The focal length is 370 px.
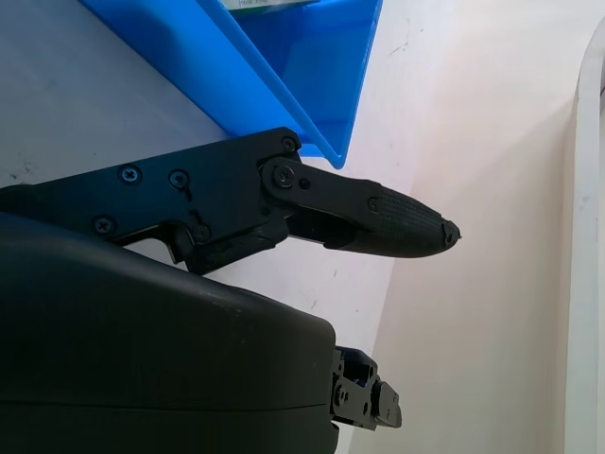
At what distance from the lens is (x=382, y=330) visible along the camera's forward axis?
536 mm

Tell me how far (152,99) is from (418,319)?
1.478ft

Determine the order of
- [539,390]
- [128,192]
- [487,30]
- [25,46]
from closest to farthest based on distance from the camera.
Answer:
[128,192] < [25,46] < [539,390] < [487,30]

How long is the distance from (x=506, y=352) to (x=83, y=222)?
1.740 feet

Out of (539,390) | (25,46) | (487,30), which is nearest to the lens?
(25,46)

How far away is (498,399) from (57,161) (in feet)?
1.710

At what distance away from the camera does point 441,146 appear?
0.603 metres

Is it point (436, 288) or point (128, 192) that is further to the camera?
point (436, 288)

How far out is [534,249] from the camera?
50.7cm

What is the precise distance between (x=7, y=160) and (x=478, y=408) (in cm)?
52.9

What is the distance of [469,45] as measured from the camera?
65.1 centimetres

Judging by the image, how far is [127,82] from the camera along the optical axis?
0.609 feet

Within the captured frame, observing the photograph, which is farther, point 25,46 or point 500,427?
point 500,427

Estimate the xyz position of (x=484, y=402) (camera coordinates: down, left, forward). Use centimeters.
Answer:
(22.1, -22.0, 46.6)

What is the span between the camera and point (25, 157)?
0.154 m

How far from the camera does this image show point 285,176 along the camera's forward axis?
85mm

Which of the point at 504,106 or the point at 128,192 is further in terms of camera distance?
the point at 504,106

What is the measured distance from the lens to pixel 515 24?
637 mm

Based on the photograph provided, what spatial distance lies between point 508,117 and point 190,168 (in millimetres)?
633

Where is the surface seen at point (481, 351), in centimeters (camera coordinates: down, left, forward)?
(16.3, -22.6, 48.7)

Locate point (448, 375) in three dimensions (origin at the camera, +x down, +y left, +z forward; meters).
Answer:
(0.195, -0.183, 0.490)

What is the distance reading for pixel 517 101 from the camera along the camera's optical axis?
590 mm

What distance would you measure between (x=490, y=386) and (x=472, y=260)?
167 millimetres
